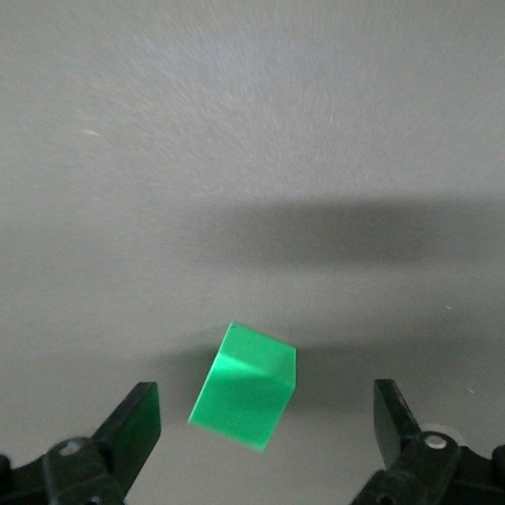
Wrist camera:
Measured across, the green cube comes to 1.4 in.
